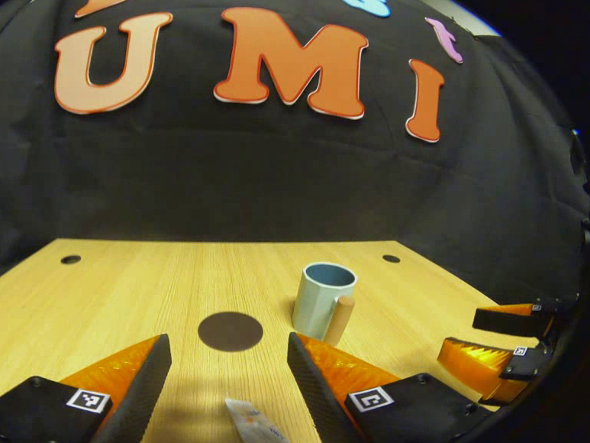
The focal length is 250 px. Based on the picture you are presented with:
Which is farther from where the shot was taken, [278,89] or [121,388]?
[278,89]

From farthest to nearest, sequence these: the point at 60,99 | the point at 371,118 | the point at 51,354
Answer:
the point at 371,118, the point at 60,99, the point at 51,354

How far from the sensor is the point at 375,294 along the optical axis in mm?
445

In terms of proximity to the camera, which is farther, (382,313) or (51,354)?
(382,313)

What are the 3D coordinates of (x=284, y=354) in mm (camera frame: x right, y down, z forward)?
(-3, 187, 268)

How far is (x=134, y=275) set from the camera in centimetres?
37.5

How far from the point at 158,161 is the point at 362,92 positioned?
54.3 centimetres

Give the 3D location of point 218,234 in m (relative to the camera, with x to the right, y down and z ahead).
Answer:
(-0.185, 0.034, 0.573)

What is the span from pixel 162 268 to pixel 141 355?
382mm

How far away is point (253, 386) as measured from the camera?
0.206 meters

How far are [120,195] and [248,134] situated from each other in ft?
1.100

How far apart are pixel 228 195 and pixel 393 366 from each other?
50.0 centimetres

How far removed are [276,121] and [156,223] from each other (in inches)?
15.54

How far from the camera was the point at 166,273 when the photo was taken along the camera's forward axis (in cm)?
40.6

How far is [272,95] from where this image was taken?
480mm

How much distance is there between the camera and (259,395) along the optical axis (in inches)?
7.68

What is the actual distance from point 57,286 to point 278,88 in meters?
0.644

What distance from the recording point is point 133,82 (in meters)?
0.351

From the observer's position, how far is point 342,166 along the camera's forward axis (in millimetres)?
608

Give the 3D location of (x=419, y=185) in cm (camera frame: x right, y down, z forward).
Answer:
(37.3, -11.9, 65.0)

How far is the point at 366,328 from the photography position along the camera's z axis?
1.115 ft

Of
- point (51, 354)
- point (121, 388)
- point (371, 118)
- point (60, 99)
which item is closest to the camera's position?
point (121, 388)
